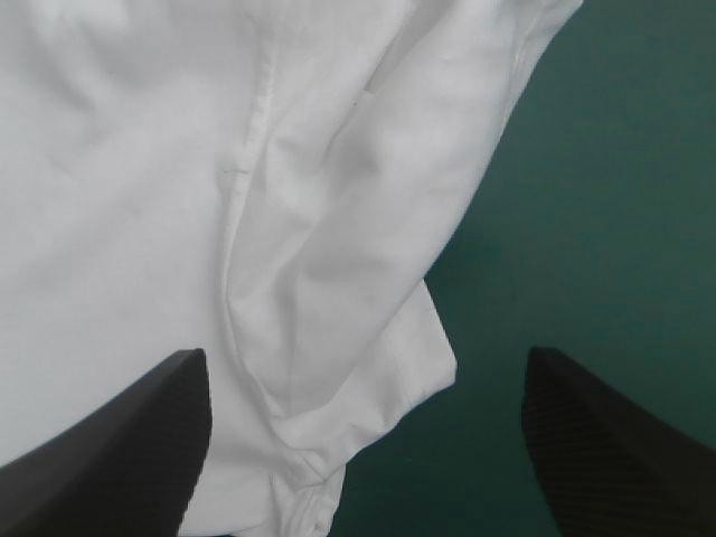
How far is the sleeve at 404,167 in front of your fingers, counting only the direction they point (inches)? Roughly is fine. -> 3 inches.
lateral/vertical alignment correction for the white T-shirt at 239,179
In inches, please. Roughly is fine. -> 2 inches left and 1 inch up.
Along the approach vector, what's the offset from the TCP to the white T-shirt at 239,179 (inches)? Roughly is fine. -> 4 inches.
Gripper vs the sleeve at 404,167 in the camera picture: move up or move down to point straight at it? -> Up.
